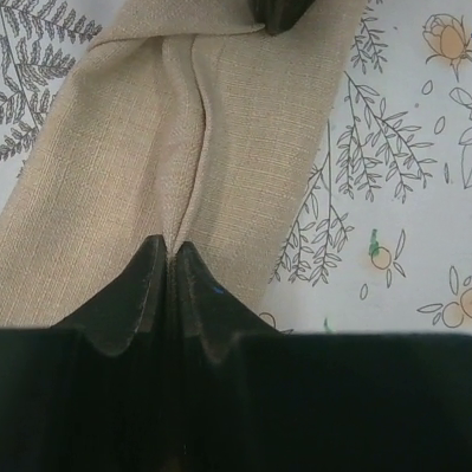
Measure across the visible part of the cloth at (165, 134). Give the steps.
Actual span ≈ 9.5 cm
Opposite edges: (64, 84), (301, 202)
Span in pixels = √((301 − 64)² + (202 − 84)²) = 265 px
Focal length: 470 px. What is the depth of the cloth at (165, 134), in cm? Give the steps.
Depth = focal length × actual span / span in pixels = 470 × 9.5 / 265 = 16.8 cm
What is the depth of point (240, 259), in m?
0.17
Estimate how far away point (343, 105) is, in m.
0.18
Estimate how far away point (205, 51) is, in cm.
16.7
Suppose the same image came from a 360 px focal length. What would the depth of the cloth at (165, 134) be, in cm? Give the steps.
Depth = focal length × actual span / span in pixels = 360 × 9.5 / 265 = 12.9 cm
